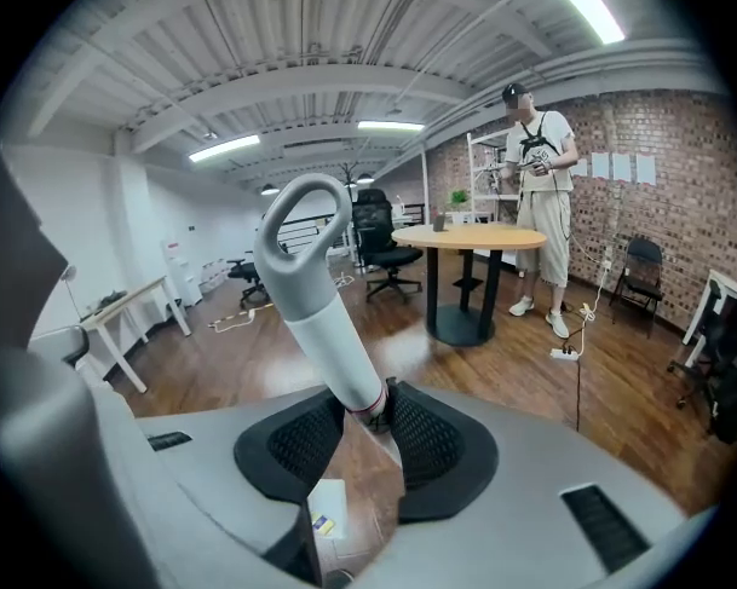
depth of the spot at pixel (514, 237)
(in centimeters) 112.8 centimeters
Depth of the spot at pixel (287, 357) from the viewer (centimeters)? 190.3 centimeters
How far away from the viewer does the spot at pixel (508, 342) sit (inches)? 63.5 inches
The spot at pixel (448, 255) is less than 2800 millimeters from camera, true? no
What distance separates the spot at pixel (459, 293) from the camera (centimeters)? 270.4 centimeters
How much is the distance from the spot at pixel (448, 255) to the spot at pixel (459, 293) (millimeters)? 2170 millimeters
